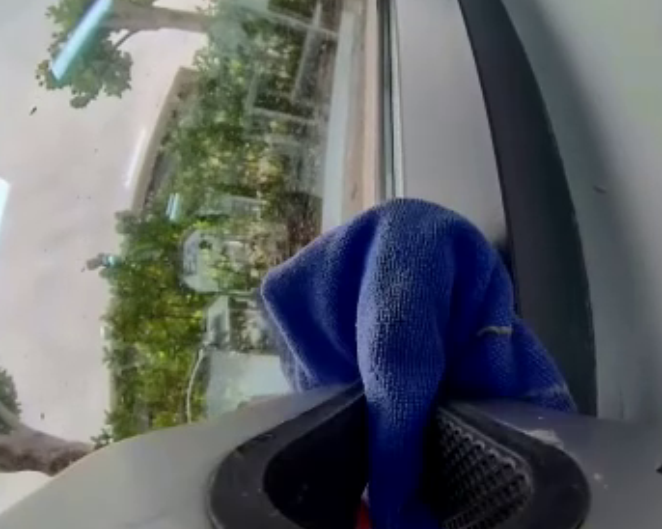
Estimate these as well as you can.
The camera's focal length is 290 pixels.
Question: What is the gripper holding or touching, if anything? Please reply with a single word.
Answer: Cloth

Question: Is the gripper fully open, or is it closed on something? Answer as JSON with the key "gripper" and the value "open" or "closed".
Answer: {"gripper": "closed"}

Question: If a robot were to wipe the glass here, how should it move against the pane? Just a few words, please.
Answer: Gently, with light, even pressure

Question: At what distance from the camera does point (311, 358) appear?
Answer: 0.101 metres

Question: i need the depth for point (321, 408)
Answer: 0.080 metres

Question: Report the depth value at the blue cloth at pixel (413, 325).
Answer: 0.081 metres

